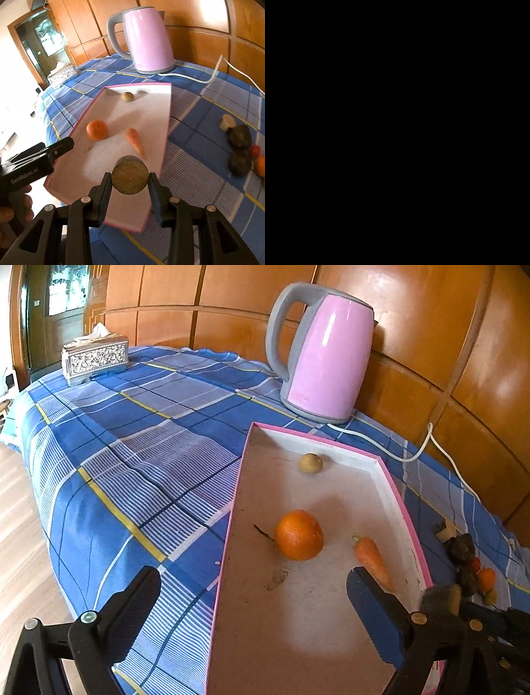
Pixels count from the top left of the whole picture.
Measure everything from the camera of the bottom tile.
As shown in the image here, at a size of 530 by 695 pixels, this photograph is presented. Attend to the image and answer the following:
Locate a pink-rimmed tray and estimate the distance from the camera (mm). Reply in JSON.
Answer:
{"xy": [293, 635], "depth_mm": 138}

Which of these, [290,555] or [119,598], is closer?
[119,598]

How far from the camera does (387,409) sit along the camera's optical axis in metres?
0.493

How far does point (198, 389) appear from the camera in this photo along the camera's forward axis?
16.45 inches

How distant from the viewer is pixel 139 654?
118 millimetres

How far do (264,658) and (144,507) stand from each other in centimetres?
15.9

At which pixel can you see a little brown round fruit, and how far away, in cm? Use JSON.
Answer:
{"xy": [311, 462], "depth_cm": 26.5}

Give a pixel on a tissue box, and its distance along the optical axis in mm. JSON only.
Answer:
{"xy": [95, 357], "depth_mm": 380}

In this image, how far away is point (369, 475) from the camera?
311 mm

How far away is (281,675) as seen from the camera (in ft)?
0.372

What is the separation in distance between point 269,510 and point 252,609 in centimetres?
9.8

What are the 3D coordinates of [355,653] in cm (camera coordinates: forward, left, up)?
(13.2, -7.2, -13.0)

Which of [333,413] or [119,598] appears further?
[333,413]

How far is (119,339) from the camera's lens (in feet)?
1.335

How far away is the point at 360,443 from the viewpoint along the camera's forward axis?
0.382 m

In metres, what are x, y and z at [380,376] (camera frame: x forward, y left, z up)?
(0.465, -0.273, 0.248)

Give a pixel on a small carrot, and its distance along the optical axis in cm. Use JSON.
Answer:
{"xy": [373, 562], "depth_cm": 18.4}

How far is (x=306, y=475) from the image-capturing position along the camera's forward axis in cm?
27.5

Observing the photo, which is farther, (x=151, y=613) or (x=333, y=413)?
(x=333, y=413)

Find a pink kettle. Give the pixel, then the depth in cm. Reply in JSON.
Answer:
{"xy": [327, 360], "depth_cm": 33.7}

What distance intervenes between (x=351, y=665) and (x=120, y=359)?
2.241 ft

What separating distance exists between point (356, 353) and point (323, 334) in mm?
62
